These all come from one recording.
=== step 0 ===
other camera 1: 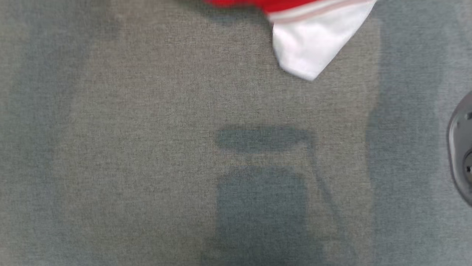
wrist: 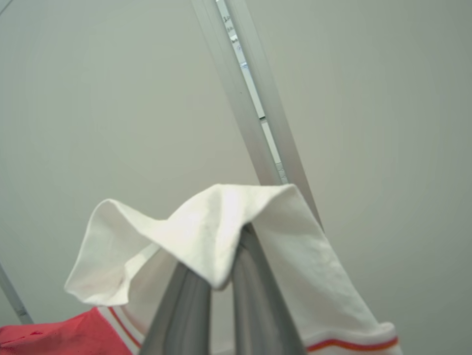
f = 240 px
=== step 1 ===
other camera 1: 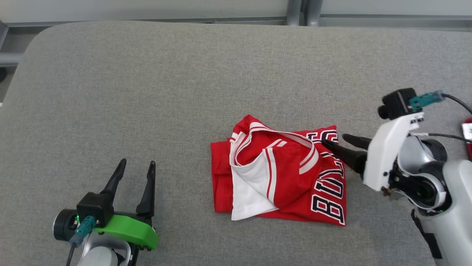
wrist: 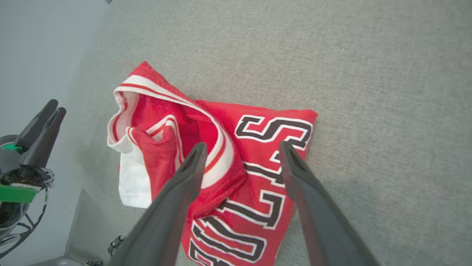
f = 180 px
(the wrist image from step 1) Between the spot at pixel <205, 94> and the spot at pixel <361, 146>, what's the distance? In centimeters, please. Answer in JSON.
{"value_cm": 16.8}
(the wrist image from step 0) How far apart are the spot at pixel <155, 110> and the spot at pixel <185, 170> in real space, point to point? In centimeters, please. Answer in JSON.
{"value_cm": 11.1}
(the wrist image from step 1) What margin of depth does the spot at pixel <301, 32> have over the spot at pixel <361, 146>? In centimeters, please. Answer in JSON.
{"value_cm": 4.4}
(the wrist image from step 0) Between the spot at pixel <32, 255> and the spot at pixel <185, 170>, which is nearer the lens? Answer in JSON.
{"value": "spot at pixel <185, 170>"}
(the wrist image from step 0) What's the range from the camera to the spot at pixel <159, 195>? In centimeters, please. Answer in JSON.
{"value_cm": 42.1}
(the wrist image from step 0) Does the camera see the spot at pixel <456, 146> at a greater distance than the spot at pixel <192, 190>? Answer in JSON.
{"value": false}
